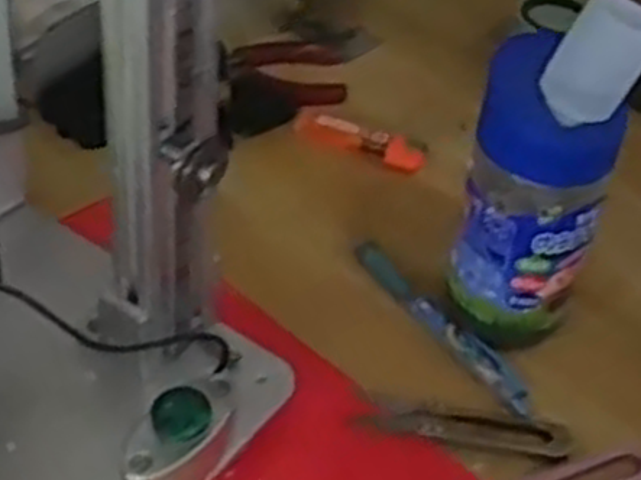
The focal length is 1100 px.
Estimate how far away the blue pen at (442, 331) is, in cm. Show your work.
Edges: (359, 244), (533, 413)
Physical span across the line of sight ≈ 11.9 cm
Span in pixels = √((533 − 359)² + (413 − 244)²) = 243 px
Depth = focal length × physical span / span in pixels = 1100 × 11.9 / 243 = 53.9 cm
